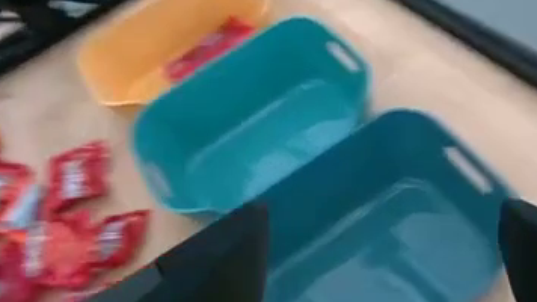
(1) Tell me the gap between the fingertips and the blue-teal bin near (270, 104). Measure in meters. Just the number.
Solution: 0.416
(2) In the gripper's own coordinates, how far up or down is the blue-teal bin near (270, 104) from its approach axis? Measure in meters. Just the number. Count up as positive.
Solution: -0.097
